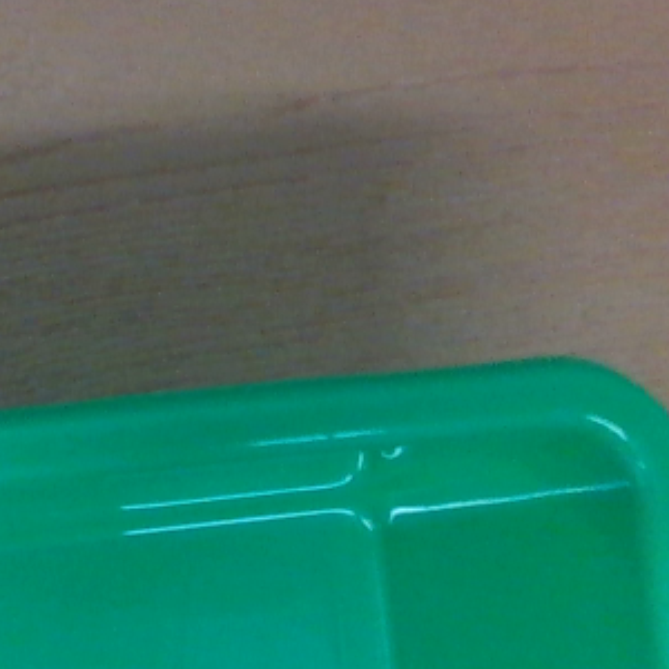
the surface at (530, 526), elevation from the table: 0.091 m
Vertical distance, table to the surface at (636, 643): 0.125 m
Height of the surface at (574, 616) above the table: 0.104 m
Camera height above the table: 0.356 m
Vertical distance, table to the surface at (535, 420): 0.130 m
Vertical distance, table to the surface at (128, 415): 0.129 m
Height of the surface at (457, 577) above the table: 0.050 m
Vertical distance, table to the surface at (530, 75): 0.000 m
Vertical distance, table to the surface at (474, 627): 0.056 m
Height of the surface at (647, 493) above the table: 0.132 m
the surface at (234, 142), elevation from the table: 0.000 m
